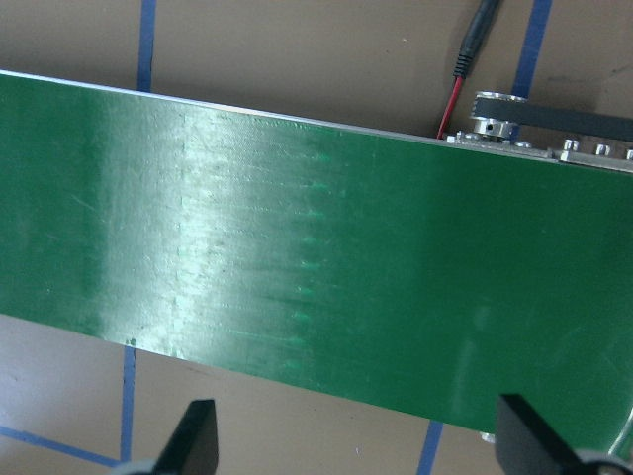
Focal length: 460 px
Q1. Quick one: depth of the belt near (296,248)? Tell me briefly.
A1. The camera sees the belt near (296,248) at a depth of 250 mm.

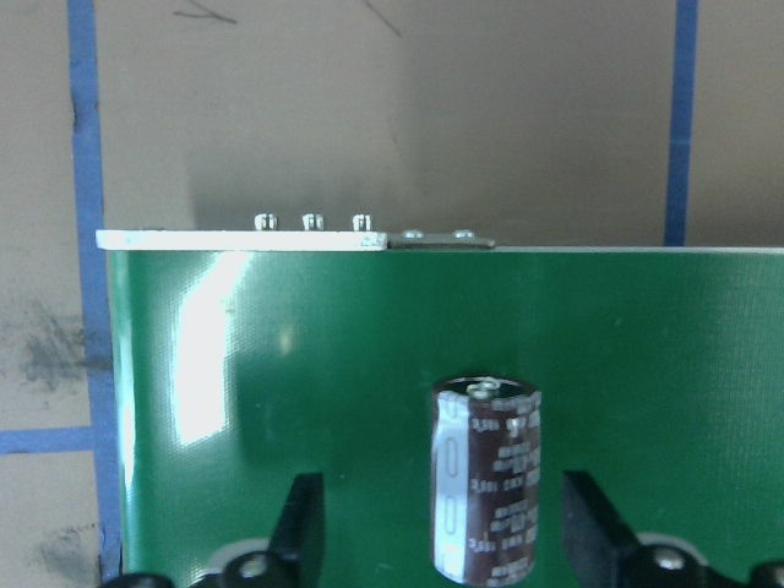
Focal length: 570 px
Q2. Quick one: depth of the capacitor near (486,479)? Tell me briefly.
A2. The camera sees the capacitor near (486,479) at a depth of 154 mm.

